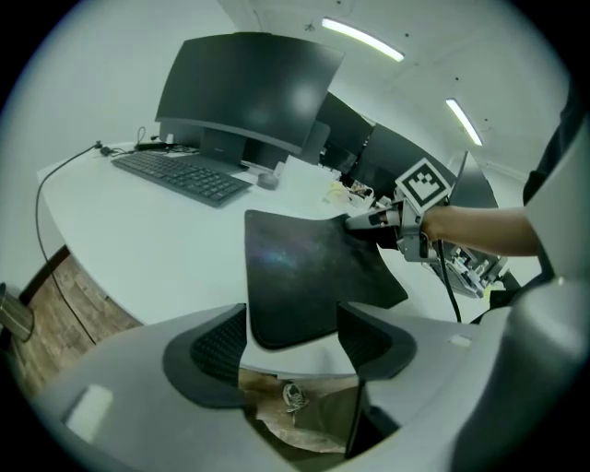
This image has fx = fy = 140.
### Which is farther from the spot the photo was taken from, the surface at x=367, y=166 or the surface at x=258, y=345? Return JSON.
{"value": "surface at x=367, y=166"}

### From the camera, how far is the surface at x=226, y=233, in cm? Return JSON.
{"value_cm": 17.0}

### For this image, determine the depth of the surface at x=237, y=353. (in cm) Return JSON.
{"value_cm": 6.5}

